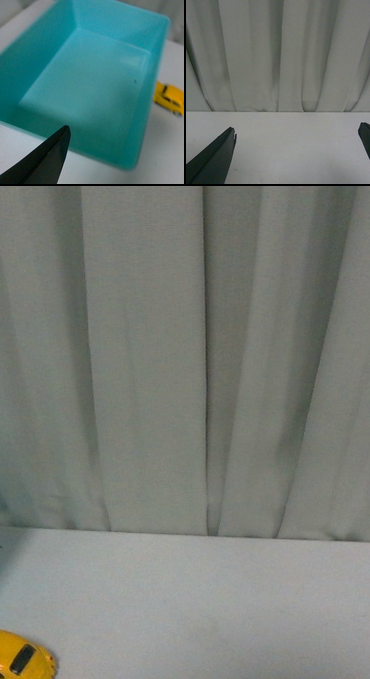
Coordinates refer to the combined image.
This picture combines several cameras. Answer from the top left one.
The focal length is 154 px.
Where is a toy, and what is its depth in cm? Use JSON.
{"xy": [171, 99], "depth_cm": 31.1}
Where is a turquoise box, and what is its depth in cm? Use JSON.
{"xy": [85, 76], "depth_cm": 36.0}
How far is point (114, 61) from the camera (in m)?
0.405
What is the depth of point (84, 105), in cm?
32.0
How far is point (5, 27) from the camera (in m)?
0.408
